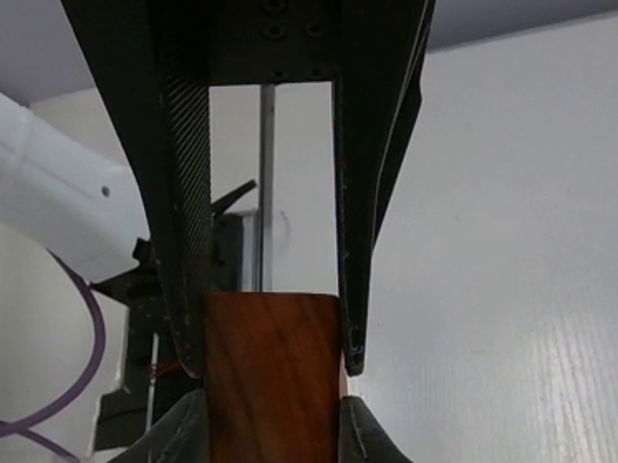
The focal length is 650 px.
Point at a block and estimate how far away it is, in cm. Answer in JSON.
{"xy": [274, 382], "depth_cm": 13.8}
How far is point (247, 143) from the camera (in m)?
0.62
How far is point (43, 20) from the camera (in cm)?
63.6
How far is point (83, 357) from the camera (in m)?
0.58
